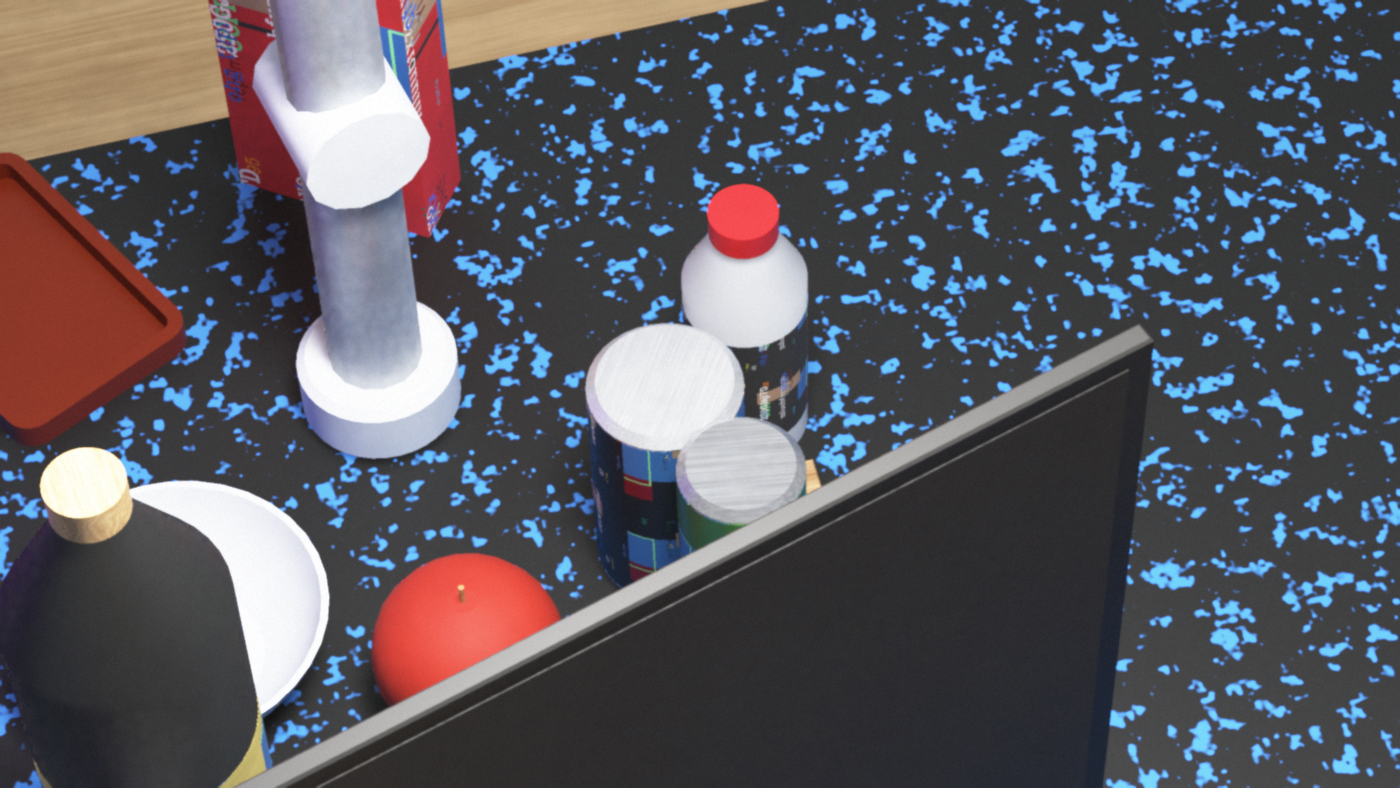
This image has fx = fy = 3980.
Say whether point (276, 143) sits closer to the lens than the bottle at (127, 642) does.
Answer: No
How far is point (1236, 182) from where the picture was taken, in m? Digits only.
Answer: 1.86
Depth to the can at (649, 435), please. Report lengths in m. Digits only.
Answer: 1.63
how much farther is point (389, 28) compared to point (832, 514)
Report lengths in m. Digits only.
Answer: 0.54
Tell me which of point (1016, 742) and point (937, 413) is more distant from the lens.
Answer: point (937, 413)
Range to point (68, 585), in m? Digits only.
Answer: 1.41
